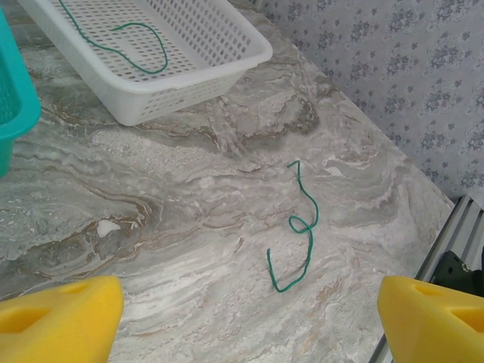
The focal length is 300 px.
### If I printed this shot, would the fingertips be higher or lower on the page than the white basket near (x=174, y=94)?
lower

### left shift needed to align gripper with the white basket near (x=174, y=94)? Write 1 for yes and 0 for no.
1

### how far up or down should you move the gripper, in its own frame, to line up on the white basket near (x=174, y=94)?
1.2 cm up

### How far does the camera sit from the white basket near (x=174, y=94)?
36.2 cm

